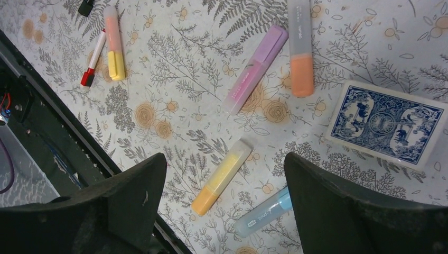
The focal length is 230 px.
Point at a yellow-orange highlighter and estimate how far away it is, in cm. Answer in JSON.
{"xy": [299, 17], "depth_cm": 25.0}
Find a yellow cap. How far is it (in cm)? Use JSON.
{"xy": [115, 62], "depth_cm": 36.1}
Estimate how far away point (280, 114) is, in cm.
27.9
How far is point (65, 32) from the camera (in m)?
0.428
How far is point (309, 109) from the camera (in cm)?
26.5
